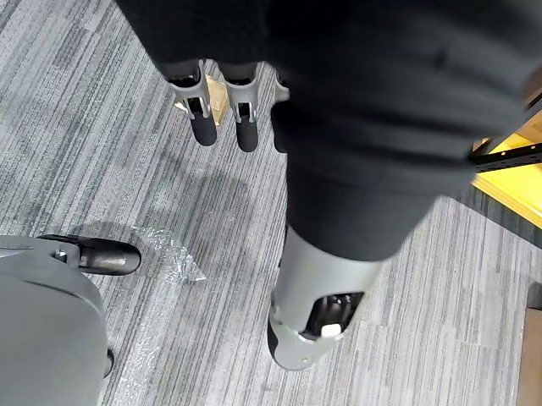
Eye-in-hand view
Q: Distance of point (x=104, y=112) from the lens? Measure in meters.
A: 0.579
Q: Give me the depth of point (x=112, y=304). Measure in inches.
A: 21.2
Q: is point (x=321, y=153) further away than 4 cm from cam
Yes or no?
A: Yes.
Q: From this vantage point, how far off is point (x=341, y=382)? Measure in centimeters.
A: 69.6
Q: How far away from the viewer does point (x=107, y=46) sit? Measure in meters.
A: 0.606
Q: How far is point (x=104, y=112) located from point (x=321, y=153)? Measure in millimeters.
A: 688
